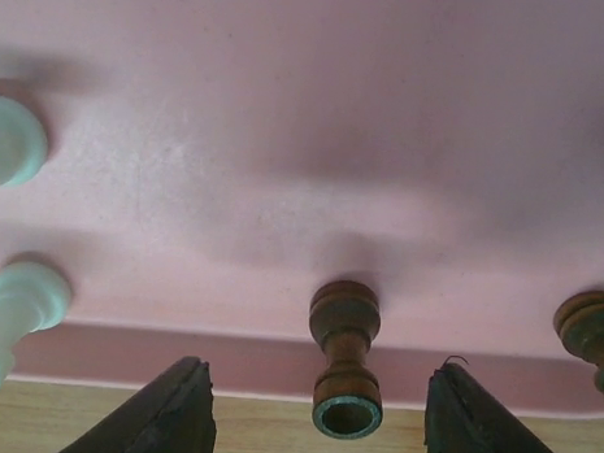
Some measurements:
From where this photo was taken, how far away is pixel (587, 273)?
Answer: Roughly 113 millimeters from the viewpoint.
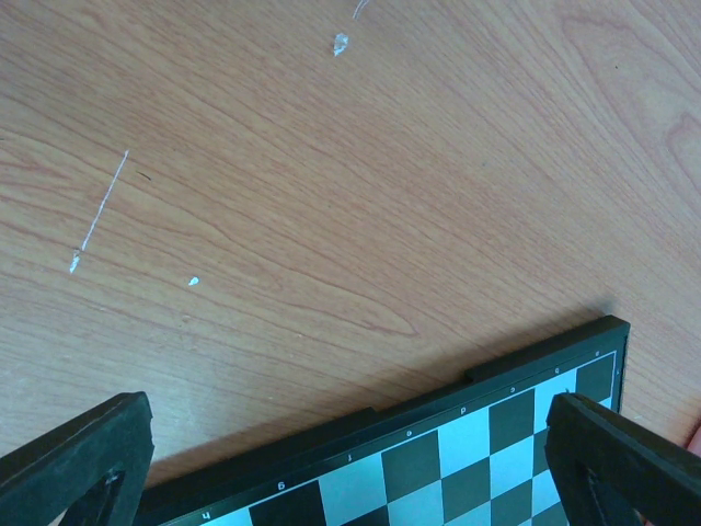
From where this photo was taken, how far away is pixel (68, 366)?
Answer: Roughly 155 millimeters from the viewpoint.
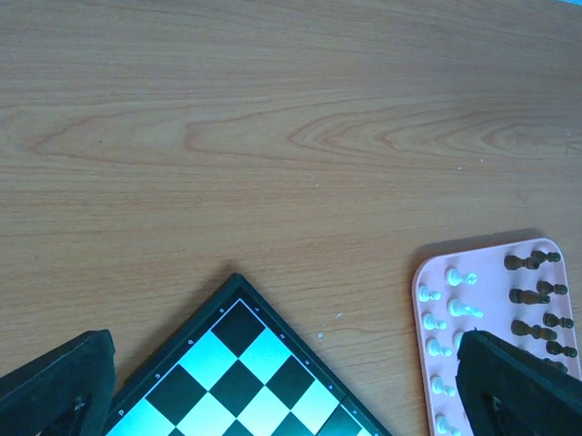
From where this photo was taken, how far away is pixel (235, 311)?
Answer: Roughly 285 millimeters from the viewpoint.
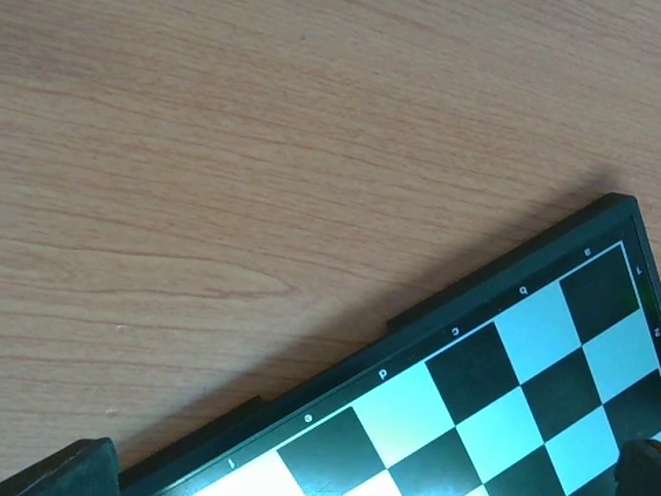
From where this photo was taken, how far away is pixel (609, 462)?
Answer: Roughly 226 millimeters from the viewpoint.
